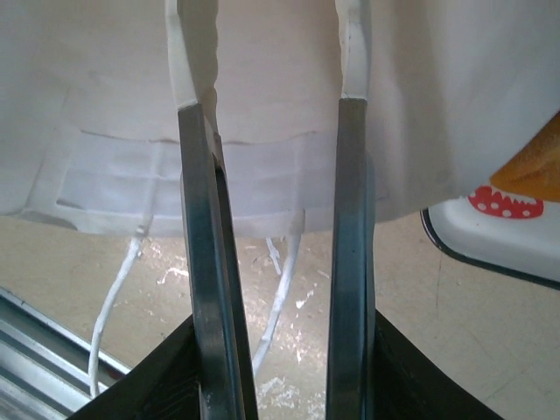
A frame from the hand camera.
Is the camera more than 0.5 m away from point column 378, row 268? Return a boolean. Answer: false
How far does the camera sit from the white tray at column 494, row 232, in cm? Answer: ~25.3 cm
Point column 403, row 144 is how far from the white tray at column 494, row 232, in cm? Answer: ~10.5 cm
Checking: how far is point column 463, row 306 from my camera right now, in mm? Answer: ~264 mm
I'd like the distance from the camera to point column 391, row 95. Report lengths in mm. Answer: ~216 mm
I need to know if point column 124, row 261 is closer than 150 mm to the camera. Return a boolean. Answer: false
